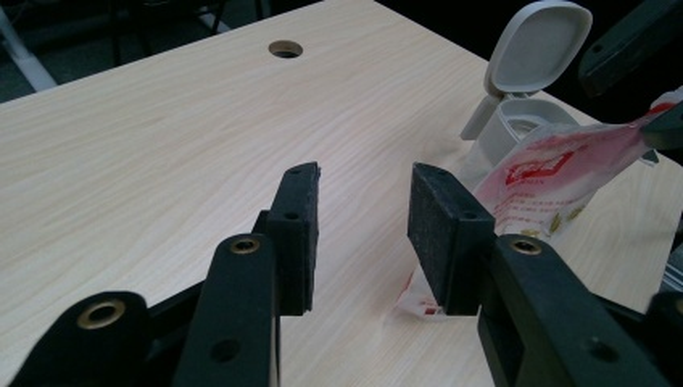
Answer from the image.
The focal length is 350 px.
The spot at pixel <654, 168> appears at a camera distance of 45 centimeters.
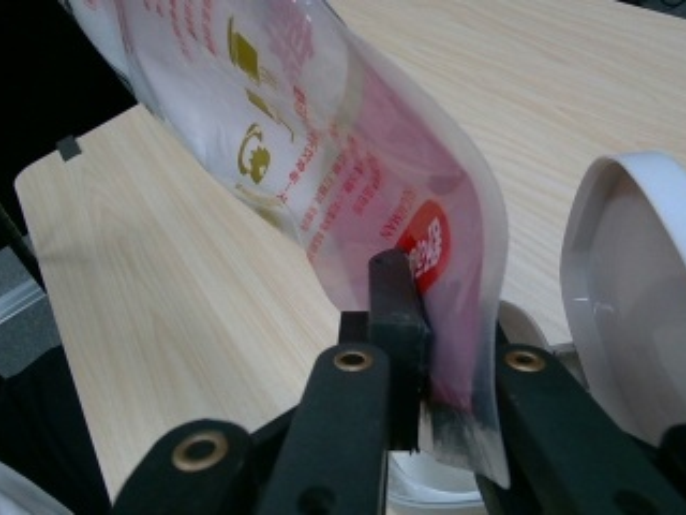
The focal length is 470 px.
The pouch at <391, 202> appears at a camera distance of 12 centimeters.
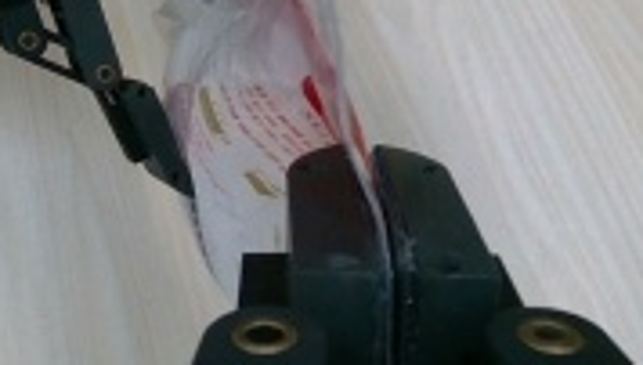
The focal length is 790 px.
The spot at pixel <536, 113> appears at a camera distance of 38 centimeters.
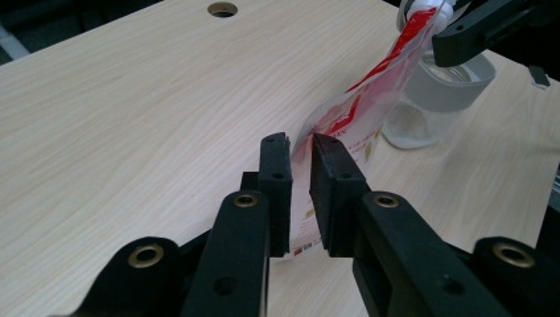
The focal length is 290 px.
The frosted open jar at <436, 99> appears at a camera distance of 27 centimeters.
